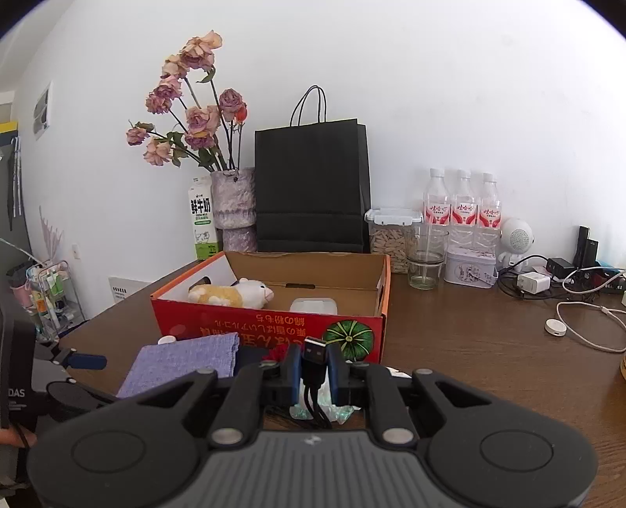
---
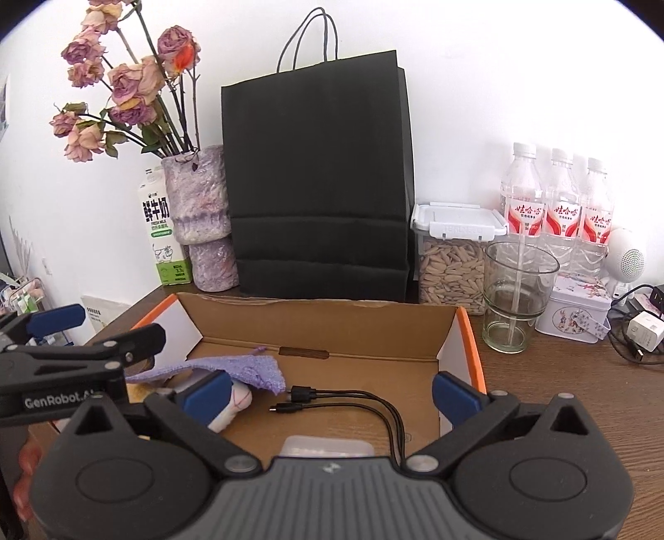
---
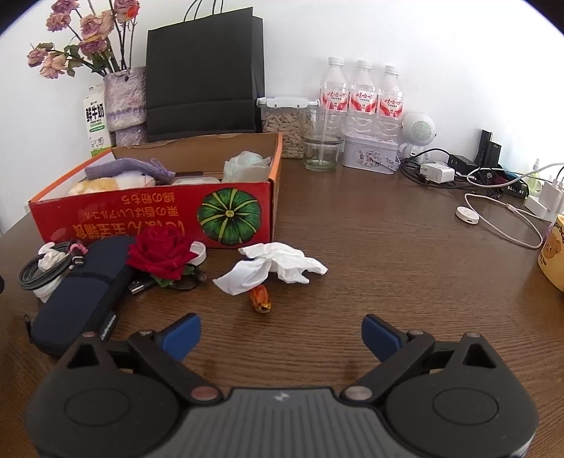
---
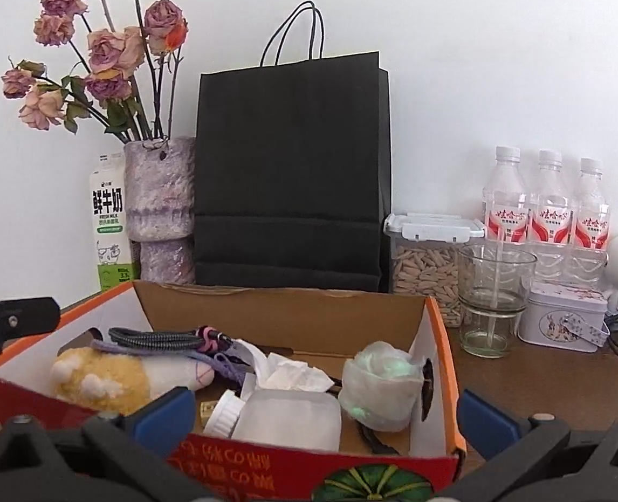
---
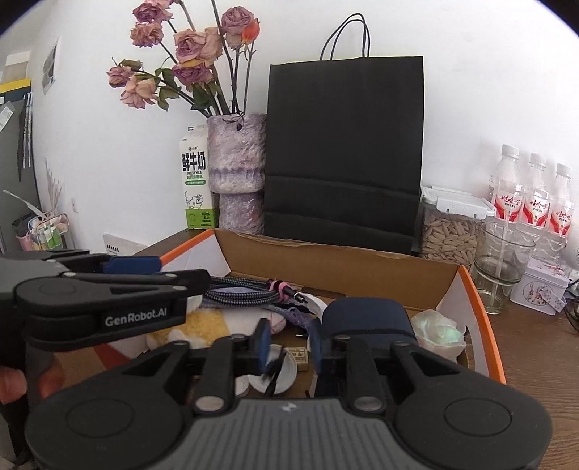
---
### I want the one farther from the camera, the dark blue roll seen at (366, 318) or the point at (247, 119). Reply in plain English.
My answer is the point at (247, 119).

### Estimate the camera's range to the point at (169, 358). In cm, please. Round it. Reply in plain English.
Roughly 8 centimeters.

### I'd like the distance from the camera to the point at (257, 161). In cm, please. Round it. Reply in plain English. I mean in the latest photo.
I'd estimate 45 centimeters.

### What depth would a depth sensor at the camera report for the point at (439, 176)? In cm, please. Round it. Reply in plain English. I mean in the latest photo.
Close to 41 centimeters.

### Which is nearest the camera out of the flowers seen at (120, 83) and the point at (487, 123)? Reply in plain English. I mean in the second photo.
The flowers seen at (120, 83) are in front.

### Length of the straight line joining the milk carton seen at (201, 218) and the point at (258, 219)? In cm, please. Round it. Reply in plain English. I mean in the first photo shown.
Straight line: 19 centimeters.

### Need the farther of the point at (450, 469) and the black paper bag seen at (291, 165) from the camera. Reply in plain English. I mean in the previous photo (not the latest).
The black paper bag seen at (291, 165) is the more distant one.

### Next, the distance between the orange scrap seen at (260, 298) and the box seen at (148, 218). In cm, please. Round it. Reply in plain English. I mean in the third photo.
Estimated: 14 centimeters.

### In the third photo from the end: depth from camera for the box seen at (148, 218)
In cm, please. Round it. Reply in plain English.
The camera is 23 centimeters from the box seen at (148, 218).

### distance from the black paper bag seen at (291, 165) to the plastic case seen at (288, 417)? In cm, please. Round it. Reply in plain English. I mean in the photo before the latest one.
~33 centimeters

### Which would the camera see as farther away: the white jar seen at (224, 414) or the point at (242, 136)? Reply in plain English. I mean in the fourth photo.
the point at (242, 136)

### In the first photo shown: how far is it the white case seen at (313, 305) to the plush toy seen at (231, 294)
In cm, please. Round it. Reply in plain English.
approx 12 centimeters

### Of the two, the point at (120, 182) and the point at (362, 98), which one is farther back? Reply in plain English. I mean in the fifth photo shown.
That would be the point at (120, 182).

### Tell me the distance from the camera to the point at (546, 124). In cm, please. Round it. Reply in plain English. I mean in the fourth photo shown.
I'd estimate 47 centimeters.

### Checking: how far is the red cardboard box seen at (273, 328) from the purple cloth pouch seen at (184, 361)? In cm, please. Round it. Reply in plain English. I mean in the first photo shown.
Roughly 11 centimeters in a straight line.

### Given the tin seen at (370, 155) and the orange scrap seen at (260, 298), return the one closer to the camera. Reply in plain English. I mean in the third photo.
The orange scrap, I think.

